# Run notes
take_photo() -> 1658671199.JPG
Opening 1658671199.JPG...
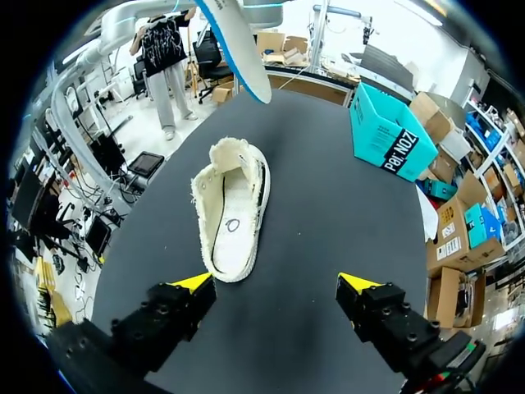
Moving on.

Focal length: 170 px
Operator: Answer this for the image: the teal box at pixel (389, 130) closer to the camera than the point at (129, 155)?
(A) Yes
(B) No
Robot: A
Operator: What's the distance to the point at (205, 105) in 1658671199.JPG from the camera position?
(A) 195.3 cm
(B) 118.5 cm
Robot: A
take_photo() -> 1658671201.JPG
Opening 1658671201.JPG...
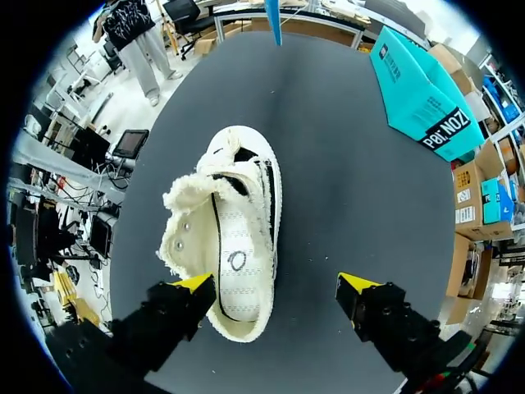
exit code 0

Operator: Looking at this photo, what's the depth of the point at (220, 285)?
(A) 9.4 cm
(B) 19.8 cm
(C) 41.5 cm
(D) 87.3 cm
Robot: B
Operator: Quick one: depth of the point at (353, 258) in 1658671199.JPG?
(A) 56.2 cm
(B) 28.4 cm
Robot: B
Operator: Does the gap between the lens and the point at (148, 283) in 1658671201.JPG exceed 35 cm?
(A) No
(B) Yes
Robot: A
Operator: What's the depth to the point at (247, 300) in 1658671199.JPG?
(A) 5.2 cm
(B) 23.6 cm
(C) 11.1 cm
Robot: B
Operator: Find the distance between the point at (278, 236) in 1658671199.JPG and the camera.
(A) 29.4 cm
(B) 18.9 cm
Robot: A
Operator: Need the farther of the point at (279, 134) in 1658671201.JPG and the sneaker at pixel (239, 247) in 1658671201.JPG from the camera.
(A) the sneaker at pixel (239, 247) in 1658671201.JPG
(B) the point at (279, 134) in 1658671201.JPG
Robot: B
